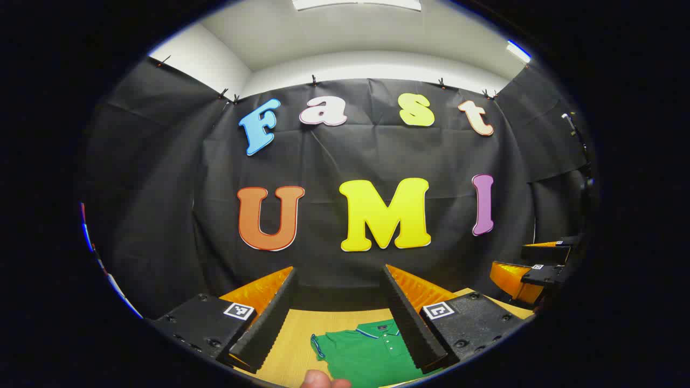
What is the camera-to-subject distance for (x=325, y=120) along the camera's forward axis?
80.7cm

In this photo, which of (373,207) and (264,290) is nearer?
(264,290)

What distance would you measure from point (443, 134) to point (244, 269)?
1.12 m

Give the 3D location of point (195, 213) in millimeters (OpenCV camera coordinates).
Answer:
(-722, 96, 606)

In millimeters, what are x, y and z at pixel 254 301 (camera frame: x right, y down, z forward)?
(-55, 74, 77)

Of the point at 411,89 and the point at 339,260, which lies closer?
the point at 339,260

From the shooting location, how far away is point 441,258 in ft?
1.87

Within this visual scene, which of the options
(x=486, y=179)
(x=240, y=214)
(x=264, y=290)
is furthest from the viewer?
(x=240, y=214)

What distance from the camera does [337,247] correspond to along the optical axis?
0.63 m

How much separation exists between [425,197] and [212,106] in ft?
4.43

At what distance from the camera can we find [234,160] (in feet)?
2.55

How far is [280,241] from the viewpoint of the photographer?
640 millimetres

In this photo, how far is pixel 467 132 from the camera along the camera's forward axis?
0.60 metres

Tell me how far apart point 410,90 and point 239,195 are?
108.2 cm

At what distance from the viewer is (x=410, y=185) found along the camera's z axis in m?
0.65

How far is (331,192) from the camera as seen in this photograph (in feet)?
2.30

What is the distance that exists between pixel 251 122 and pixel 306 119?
0.35 m

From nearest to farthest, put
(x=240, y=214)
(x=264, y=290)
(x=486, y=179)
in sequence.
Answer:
(x=264, y=290) → (x=486, y=179) → (x=240, y=214)

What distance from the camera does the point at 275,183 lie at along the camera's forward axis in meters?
0.74

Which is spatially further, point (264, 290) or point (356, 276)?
point (356, 276)

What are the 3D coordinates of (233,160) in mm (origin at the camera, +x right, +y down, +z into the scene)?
(-592, -218, 777)

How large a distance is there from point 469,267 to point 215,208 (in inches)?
46.71

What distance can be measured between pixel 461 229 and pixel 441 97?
2.501 feet
